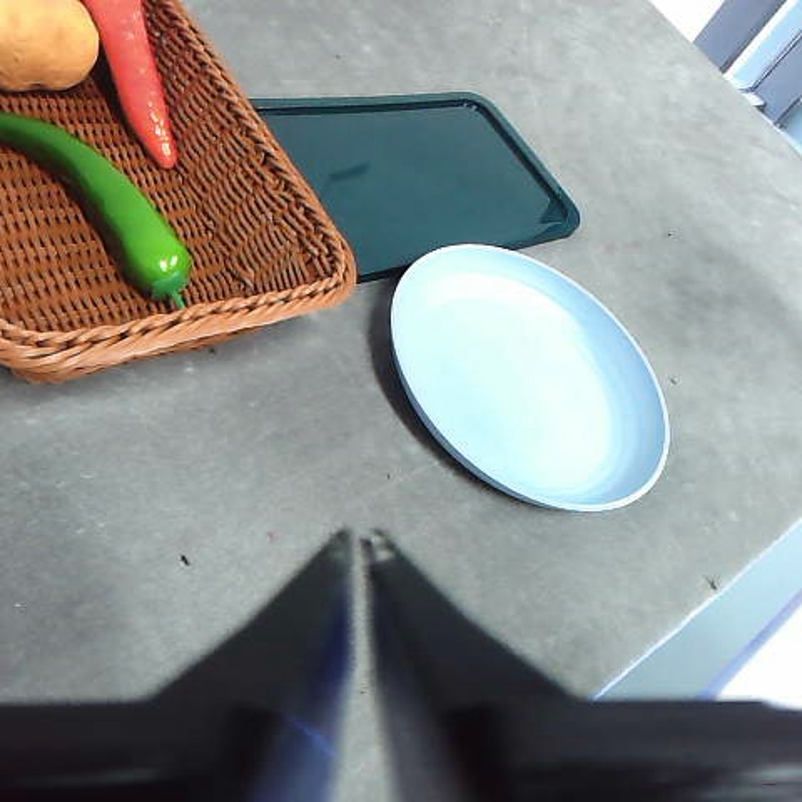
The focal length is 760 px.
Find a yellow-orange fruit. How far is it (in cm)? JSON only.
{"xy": [5, 40], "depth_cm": 39.8}
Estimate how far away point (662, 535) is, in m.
0.469
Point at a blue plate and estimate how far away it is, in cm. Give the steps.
Position in the image: (530, 376)
Endpoints: (403, 274), (652, 487)
Apparent size = sqrt((652 - 403)**2 + (487 - 274)**2) = 328 px
Actual size ~ 19.6 cm
Distance from the camera = focal length * actual size / apparent size = 760 * 19.6 / 328 = 45.4 cm
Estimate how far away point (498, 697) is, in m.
0.078
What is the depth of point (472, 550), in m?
0.406
